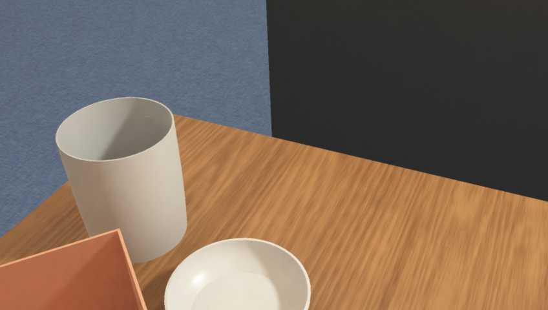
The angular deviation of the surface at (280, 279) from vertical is 57 deg.
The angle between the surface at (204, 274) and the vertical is 51 deg.
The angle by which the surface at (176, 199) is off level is 88 deg.
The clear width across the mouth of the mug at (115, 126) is 79 millimeters.
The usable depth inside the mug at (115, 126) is 92 millimeters.
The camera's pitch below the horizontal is 36 deg.
